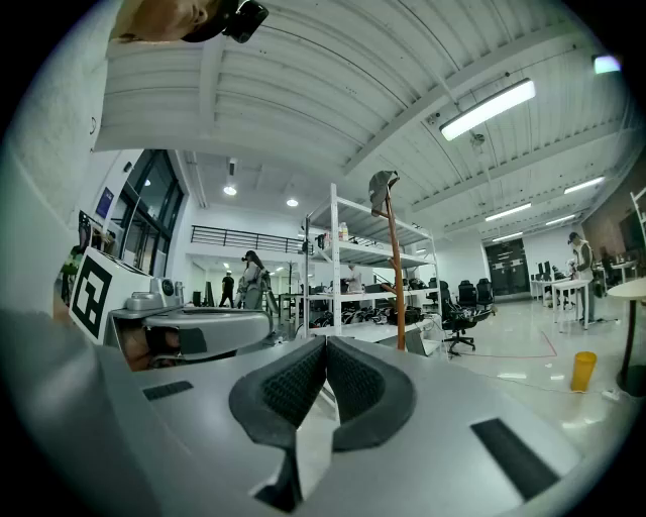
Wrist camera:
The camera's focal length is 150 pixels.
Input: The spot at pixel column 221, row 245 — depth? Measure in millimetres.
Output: around 4964 millimetres
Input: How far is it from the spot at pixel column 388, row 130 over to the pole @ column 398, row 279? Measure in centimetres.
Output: around 173.1 centimetres
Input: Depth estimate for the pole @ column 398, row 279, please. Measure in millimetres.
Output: around 639 millimetres
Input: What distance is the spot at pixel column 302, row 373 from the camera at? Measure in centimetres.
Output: around 7.4 centimetres
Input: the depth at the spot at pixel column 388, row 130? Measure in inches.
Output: around 52.0 inches
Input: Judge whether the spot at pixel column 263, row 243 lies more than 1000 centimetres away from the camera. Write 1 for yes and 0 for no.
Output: 0
